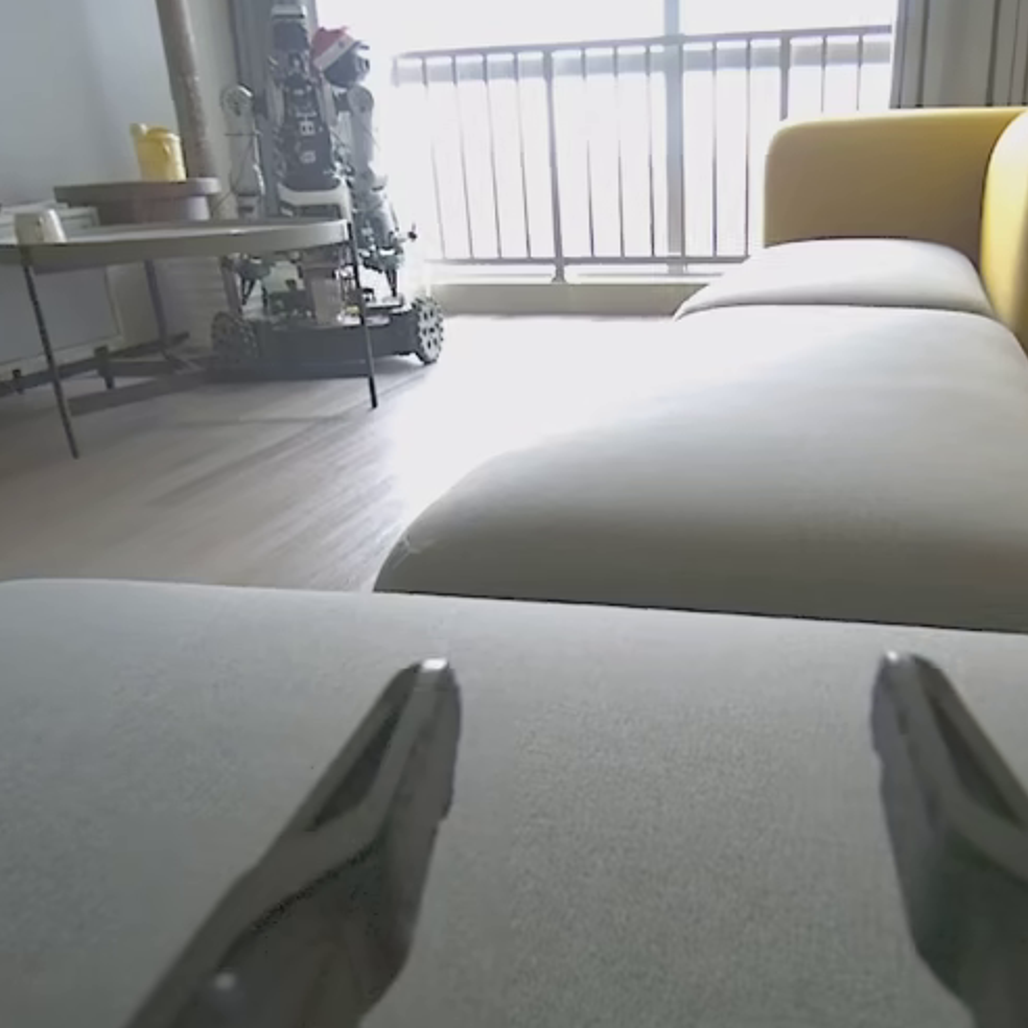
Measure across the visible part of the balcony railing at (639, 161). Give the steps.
True span ≈ 77.0 cm
Edge pixels: (633, 40), (646, 268)
Span in pixels = sqrt((646 - 633)^2 + (268 - 40)^2) = 228 px
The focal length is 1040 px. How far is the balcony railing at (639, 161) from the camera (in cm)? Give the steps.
Depth = focal length * true span / span in pixels = 1040 * 77.0 / 228 = 351.2 cm
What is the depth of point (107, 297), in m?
2.829
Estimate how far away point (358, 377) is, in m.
2.848
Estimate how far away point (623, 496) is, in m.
0.785
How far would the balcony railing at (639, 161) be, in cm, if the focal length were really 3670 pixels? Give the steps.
Depth = focal length * true span / span in pixels = 3670 * 77.0 / 228 = 1239.4 cm
